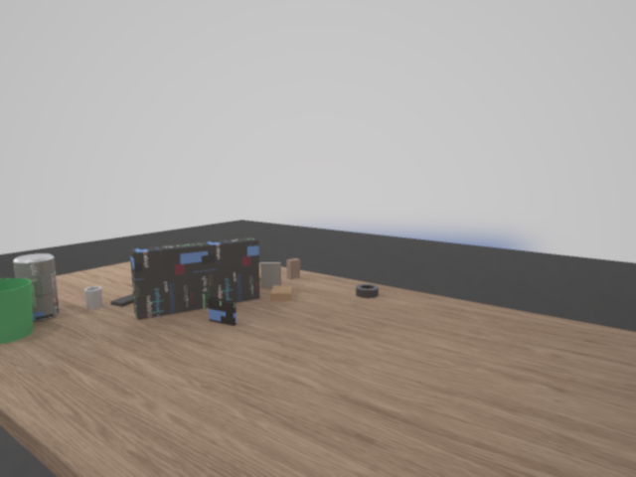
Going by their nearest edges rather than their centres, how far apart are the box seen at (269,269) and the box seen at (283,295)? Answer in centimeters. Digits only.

3.2

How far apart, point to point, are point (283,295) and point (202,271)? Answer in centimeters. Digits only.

18.4

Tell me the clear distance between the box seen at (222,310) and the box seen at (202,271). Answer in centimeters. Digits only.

7.2

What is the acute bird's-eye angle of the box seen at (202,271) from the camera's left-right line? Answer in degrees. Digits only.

32

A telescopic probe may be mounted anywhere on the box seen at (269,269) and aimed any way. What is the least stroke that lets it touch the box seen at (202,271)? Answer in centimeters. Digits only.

4.5

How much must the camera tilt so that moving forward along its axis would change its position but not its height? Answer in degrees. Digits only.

10

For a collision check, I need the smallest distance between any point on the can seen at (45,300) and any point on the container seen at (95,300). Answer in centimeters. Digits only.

4.9

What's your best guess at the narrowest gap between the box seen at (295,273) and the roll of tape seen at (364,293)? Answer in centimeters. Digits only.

19.3

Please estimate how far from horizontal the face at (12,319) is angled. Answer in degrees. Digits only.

86

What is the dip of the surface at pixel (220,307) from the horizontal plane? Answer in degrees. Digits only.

90

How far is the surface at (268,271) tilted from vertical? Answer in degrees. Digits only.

0

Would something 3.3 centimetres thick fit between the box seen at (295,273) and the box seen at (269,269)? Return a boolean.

True

